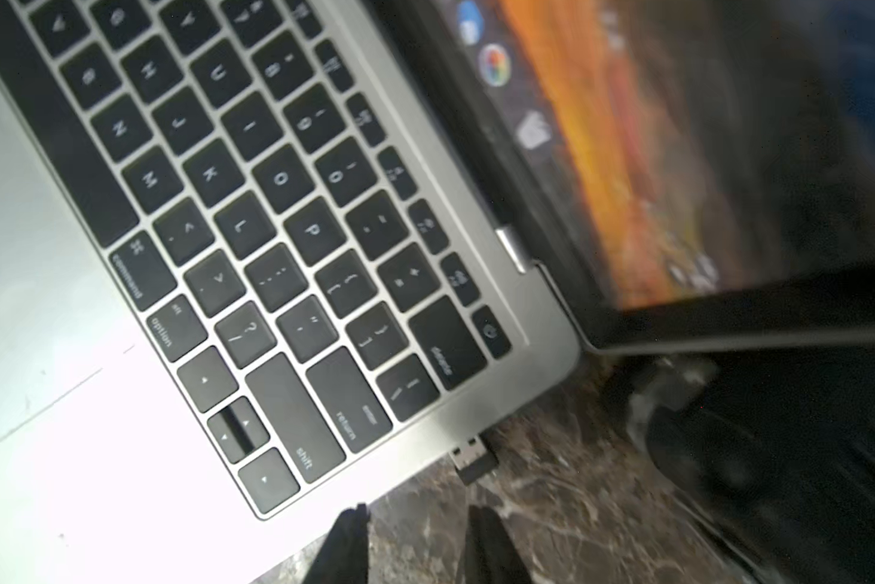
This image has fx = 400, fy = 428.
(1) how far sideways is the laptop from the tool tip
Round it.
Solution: Left by 5 cm
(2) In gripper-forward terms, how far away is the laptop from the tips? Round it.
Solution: About 7 cm
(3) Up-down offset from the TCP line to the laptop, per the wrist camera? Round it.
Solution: Up by 6 cm
